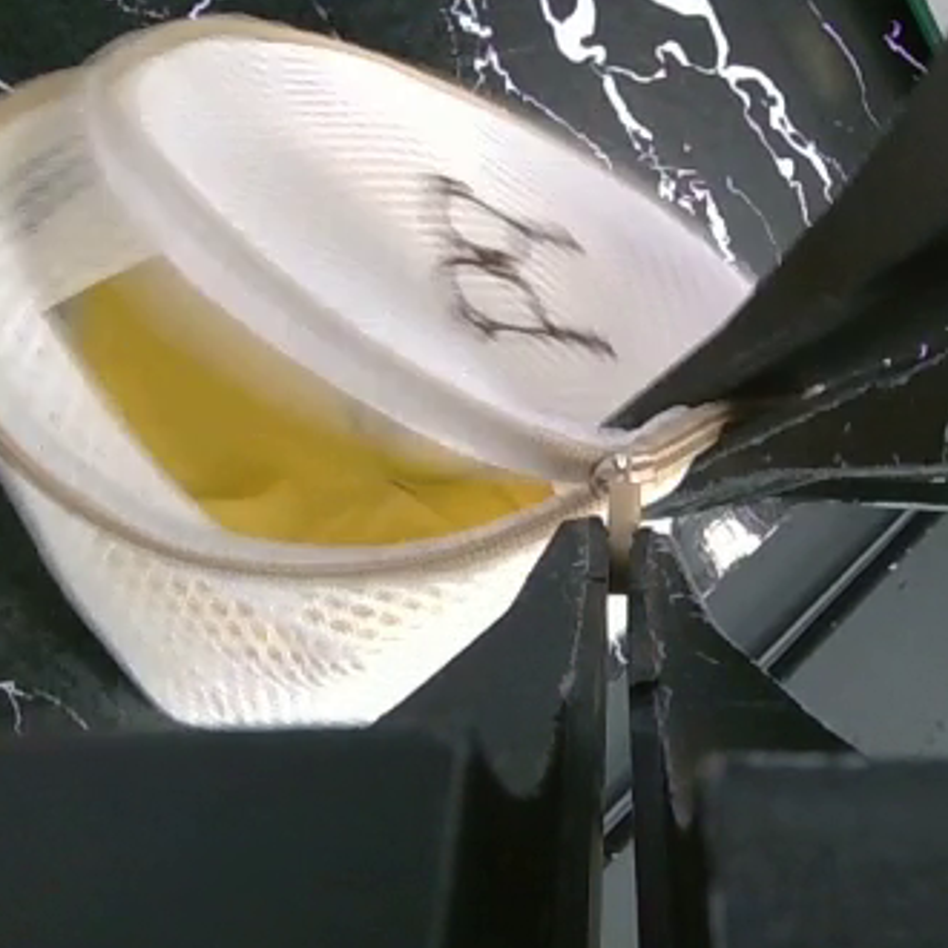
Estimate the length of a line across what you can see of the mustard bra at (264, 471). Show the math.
Actual size ≈ 2.7 cm
Opposite edges: (232, 529), (311, 386)
Size in the image = √((311 - 232)² + (529 - 386)²) = 163 px
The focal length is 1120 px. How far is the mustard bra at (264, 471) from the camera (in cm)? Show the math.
Depth = focal length × actual size / size in the image = 1120 × 2.7 / 163 = 18.6 cm
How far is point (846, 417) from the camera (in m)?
0.161
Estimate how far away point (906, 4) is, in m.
0.449
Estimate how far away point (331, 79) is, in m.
0.243
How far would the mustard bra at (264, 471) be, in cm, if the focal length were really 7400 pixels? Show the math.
Depth = focal length × actual size / size in the image = 7400 × 2.7 / 163 = 122.6 cm
